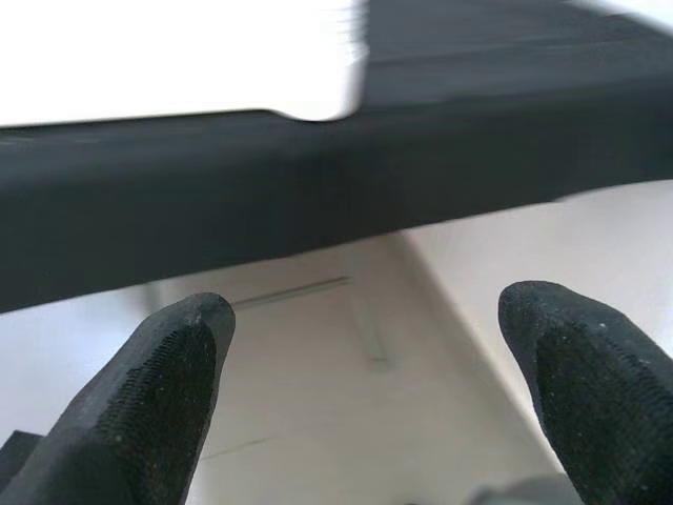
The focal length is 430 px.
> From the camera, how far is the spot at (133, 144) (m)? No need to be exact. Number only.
0.28
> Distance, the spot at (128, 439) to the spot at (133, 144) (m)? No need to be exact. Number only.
0.27
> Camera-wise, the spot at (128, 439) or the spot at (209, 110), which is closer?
spot at (128, 439)
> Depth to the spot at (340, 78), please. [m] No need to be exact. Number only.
0.31
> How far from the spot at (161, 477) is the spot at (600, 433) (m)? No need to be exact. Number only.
0.07
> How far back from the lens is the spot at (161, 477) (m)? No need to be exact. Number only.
0.07
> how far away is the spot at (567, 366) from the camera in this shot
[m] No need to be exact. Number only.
0.08
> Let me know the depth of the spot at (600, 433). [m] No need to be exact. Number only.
0.07
